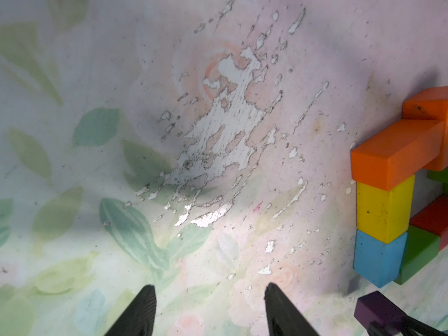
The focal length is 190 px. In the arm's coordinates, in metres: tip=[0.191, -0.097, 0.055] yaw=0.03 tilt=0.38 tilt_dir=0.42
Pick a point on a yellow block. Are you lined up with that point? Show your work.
Yellow block: pixel (383, 209)
Spot straight below the gripper: (190, 233)
Error right in the picture: about 0.162 m
Error up in the picture: about 0.000 m
Picture right, in the arm's axes = (cos(yaw), sin(yaw)) = (cos(0.03), sin(0.03)) = (1.000, 0.030)
Picture up, in the arm's axes = (-sin(yaw), cos(yaw)) = (-0.030, 1.000)
Move = error right * picture right + error up * picture up = 0.162 * (1.000, 0.030) + 0.000 * (-0.030, 1.000) = (0.162, 0.005) m
Goal = tip + move = (0.191, -0.097) + (0.162, 0.005) = (0.353, -0.092) m
Distance to move = sqrt(0.162^2 + 0.005^2) = 0.162 m
Lined up (within 0.02 m)? 0.162 >= 0.02, so no
